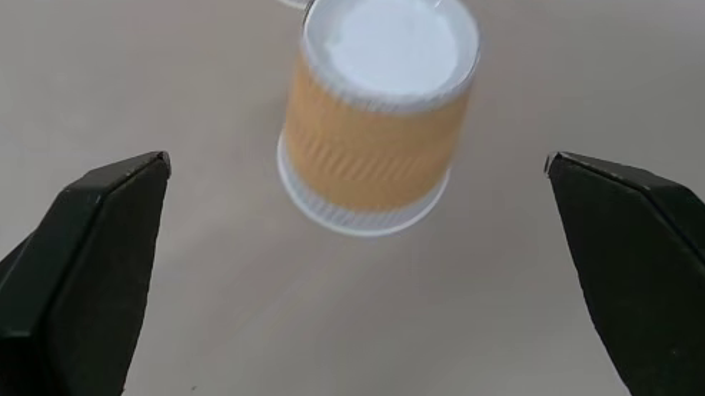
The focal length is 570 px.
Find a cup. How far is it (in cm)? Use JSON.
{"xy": [389, 45], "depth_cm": 16.2}
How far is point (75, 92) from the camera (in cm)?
25.0
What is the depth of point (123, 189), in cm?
7.9
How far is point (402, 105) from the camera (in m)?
0.155
